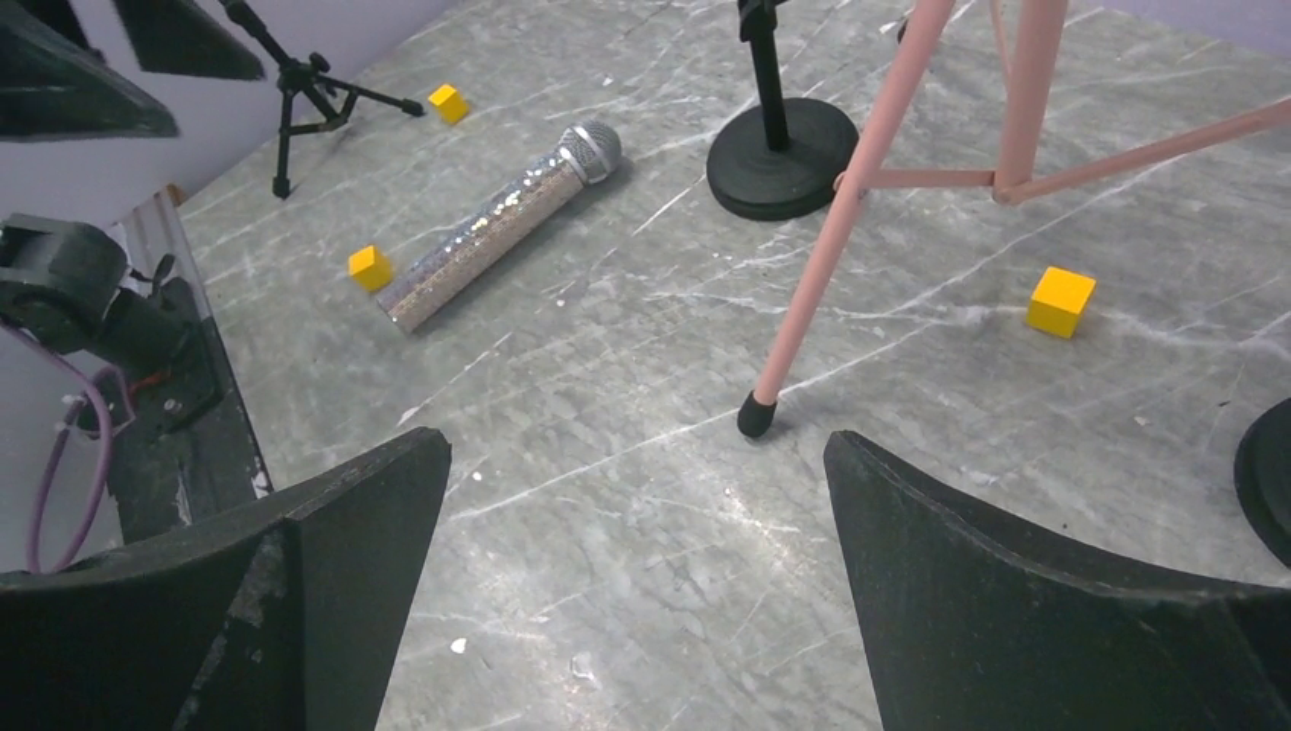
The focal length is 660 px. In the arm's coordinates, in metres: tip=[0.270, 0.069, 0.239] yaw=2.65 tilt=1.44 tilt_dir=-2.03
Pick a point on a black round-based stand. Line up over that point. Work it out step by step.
Black round-based stand: pixel (1261, 465)
Spot straight below the gripper: (782, 633)
Gap right in the picture: about 0.228 m
Gap up in the picture: about 0.057 m
Picture right, in the arm's axes = (cos(yaw), sin(yaw)) = (cos(2.65), sin(2.65)) = (-0.882, 0.472)
Picture up, in the arm's axes = (-sin(yaw), cos(yaw)) = (-0.472, -0.882)
Move = gap right * picture right + gap up * picture up = 0.228 * (-0.882, 0.472) + 0.057 * (-0.472, -0.882) = (-0.228, 0.057) m
Goal = tip + move = (0.270, 0.069) + (-0.228, 0.057) = (0.042, 0.126) m
Length of the move = sqrt((-0.228)^2 + 0.057^2) = 0.235 m
Lined up before moving (within 0.02 m)? 0.235 >= 0.02, so no
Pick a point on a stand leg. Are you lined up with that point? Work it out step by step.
Stand leg: pixel (781, 351)
Spot straight below the gripper: (782, 633)
Gap right in the picture: about 0.022 m
Gap up in the picture: about 0.133 m
Picture right, in the arm's axes = (cos(yaw), sin(yaw)) = (cos(2.65), sin(2.65)) = (-0.882, 0.472)
Picture up, in the arm's axes = (-sin(yaw), cos(yaw)) = (-0.472, -0.882)
Move = gap right * picture right + gap up * picture up = 0.022 * (-0.882, 0.472) + 0.133 * (-0.472, -0.882) = (-0.082, -0.107) m
Goal = tip + move = (0.270, 0.069) + (-0.082, -0.107) = (0.188, -0.038) m
Length of the move = sqrt((-0.082)^2 + (-0.107)^2) = 0.135 m
Lined up (within 0.02 m)? 0.135 >= 0.02, so no
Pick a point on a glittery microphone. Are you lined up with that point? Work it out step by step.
Glittery microphone: pixel (580, 163)
Spot straight below the gripper: (782, 633)
Gap right in the picture: about -0.119 m
Gap up in the picture: about 0.351 m
Picture right, in the arm's axes = (cos(yaw), sin(yaw)) = (cos(2.65), sin(2.65)) = (-0.882, 0.472)
Picture up, in the arm's axes = (-sin(yaw), cos(yaw)) = (-0.472, -0.882)
Move = gap right * picture right + gap up * picture up = -0.119 * (-0.882, 0.472) + 0.351 * (-0.472, -0.882) = (-0.061, -0.366) m
Goal = tip + move = (0.270, 0.069) + (-0.061, -0.366) = (0.209, -0.297) m
Length of the move = sqrt((-0.061)^2 + (-0.366)^2) = 0.371 m
Lined up (within 0.02 m)? 0.371 >= 0.02, so no
